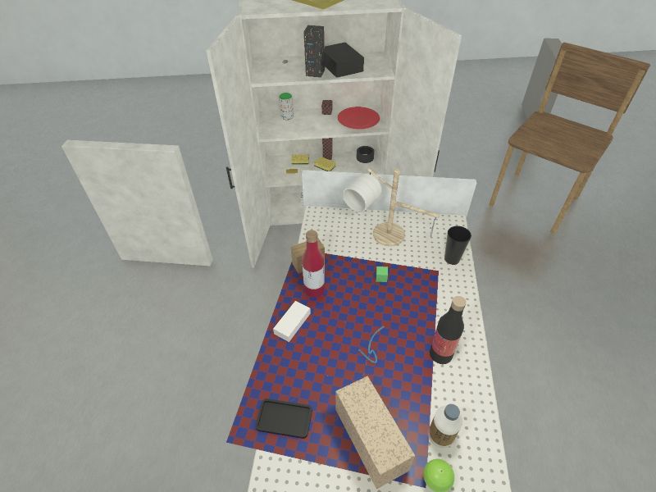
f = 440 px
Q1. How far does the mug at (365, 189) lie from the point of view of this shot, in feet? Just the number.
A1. 4.3

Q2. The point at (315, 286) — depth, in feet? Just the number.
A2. 4.1

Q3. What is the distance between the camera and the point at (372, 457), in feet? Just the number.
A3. 2.9

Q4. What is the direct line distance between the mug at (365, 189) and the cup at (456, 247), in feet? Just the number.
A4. 1.0

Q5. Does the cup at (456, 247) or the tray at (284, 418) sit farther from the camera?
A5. cup

